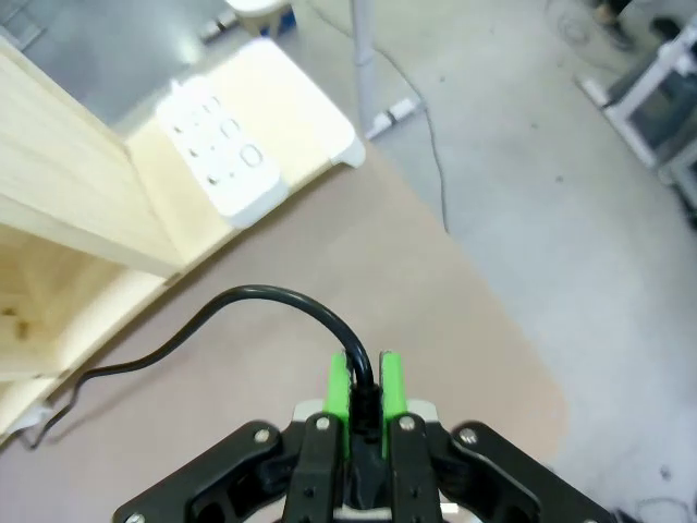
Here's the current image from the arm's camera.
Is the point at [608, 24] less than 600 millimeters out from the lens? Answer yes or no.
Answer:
No
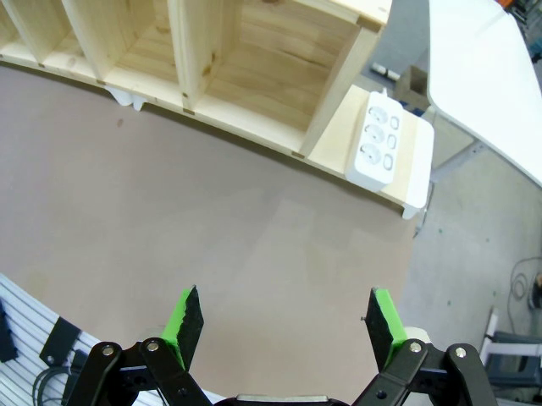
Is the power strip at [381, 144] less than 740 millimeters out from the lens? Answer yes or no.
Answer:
Yes
